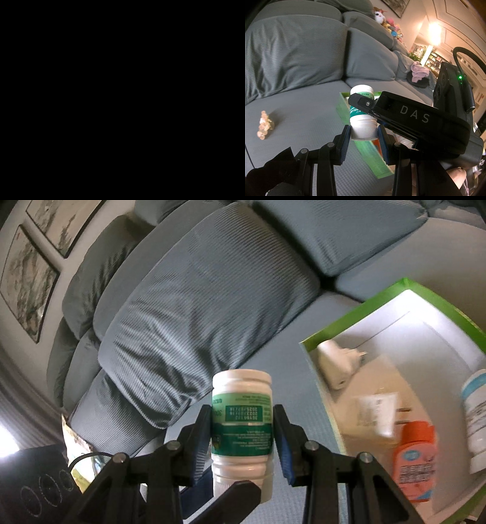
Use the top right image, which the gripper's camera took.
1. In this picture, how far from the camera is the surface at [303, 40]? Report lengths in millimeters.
229
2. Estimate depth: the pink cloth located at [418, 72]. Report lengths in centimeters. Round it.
90
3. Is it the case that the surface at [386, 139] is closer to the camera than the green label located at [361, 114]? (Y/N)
Y
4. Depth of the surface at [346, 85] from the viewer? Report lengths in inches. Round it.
19
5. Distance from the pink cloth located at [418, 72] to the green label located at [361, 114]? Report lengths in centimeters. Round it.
106
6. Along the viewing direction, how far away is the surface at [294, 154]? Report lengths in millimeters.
151
